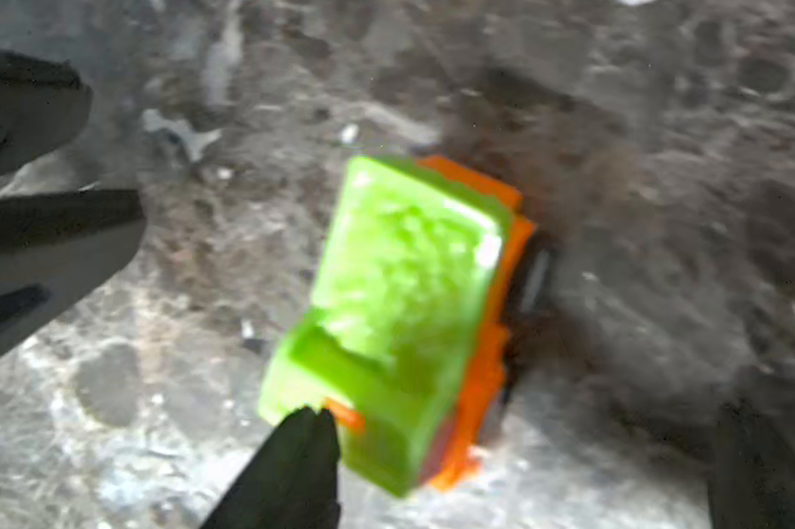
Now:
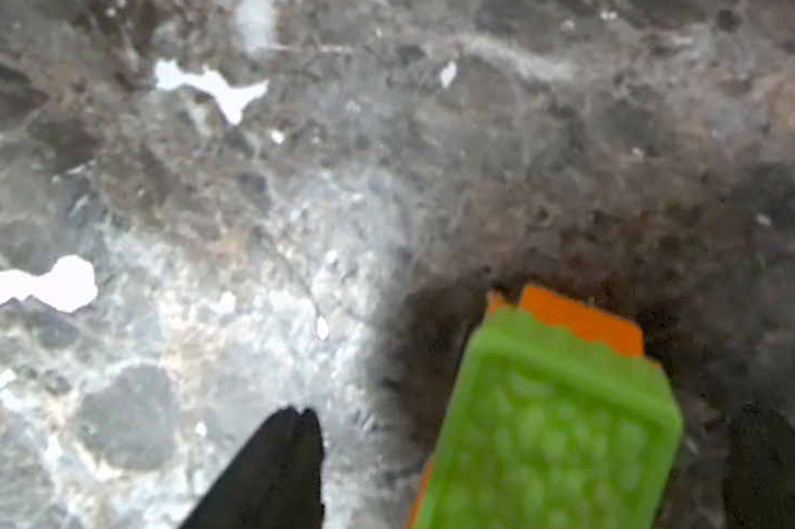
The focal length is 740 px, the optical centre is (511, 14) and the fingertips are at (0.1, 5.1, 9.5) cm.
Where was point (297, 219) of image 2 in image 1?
[234, 240]
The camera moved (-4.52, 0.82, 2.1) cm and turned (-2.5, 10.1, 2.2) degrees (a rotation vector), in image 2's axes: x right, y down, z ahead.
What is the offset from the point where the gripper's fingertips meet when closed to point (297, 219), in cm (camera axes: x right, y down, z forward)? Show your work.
Match in image 1: (234, 240)
Lens distortion: small
Corrected for the turn = (234, 240) rotated by (2.5, -10.1, -2.2) degrees = (87, 237)
Shift in x = 87 - 297 = -210 px
Pixels from centre = 87 - 511 = -424 px
Depth = (focal length * move right - pixels from centre * move ahead) / shift = (740 * (-4.52) - (-424) * 2.1) / (-210) = (-3344.8 - (-890.4)) / (-210) = -2454.4 / (-210) = 11.7 cm
Right of the camera ≈ -3.4 cm
Down from the camera ≈ 3.0 cm
From the fingertips = (right, down, depth) - fingertips = (-3.4, 3.0, 11.7) - (0.1, 5.1, 9.5) = (-3.5, -2.1, 2.2) cm
Between the fingers? no
